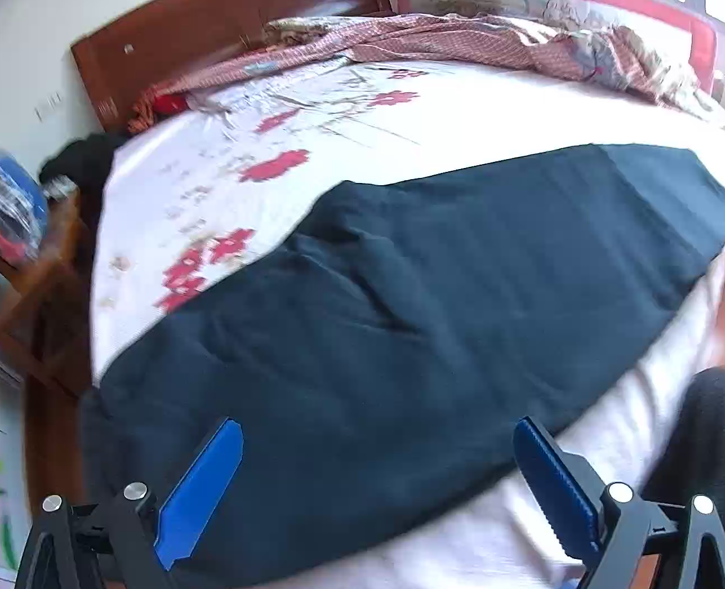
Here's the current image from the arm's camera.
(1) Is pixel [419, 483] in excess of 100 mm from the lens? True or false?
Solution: True
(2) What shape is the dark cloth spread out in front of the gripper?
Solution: It is a long, roughly rectangular shape with uneven, wrinkled edges.
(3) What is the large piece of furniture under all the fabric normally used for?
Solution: It is a bed, normally used for sleeping or resting.
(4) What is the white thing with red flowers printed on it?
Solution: A floral bedsheet
